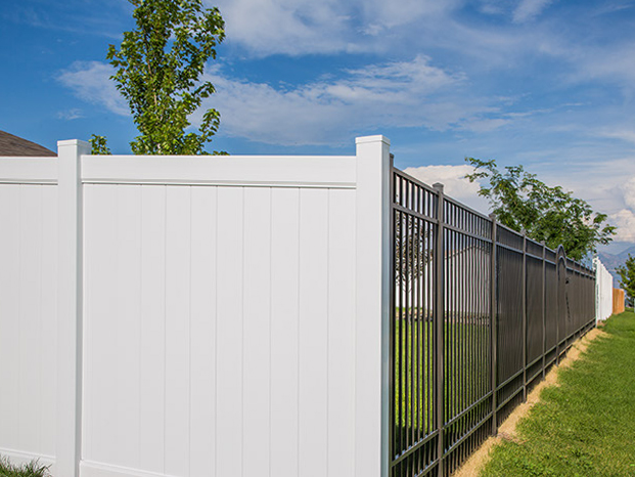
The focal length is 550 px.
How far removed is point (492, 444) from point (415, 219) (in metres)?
3.02

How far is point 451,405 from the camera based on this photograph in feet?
14.9

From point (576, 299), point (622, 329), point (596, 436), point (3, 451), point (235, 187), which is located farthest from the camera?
point (622, 329)

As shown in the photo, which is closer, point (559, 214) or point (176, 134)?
point (176, 134)

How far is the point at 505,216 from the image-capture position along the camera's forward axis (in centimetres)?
2369

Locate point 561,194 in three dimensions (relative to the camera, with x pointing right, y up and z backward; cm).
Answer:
(1051, 187, -2383)

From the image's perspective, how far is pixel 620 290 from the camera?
36174mm

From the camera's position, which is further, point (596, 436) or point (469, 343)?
point (596, 436)

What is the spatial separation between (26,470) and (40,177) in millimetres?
2292

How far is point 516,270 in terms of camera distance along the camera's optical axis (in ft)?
24.3

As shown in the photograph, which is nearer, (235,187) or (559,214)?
(235,187)

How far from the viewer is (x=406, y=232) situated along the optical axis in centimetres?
365

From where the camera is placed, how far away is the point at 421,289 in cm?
393

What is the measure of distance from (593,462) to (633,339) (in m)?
13.2

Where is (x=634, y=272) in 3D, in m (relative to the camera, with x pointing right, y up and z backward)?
(25.35, -2.74, -44.36)

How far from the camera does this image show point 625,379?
31.1 feet

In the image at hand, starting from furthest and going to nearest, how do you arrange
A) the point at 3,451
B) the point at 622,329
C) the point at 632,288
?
the point at 632,288 → the point at 622,329 → the point at 3,451

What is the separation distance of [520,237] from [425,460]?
15.5ft

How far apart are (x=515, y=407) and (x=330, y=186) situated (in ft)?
17.2

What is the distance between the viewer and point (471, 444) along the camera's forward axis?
5199 mm

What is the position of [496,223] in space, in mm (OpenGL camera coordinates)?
(2020, 168, -6248)

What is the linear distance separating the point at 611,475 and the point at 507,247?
2.82 m

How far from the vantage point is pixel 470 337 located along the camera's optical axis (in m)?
5.12
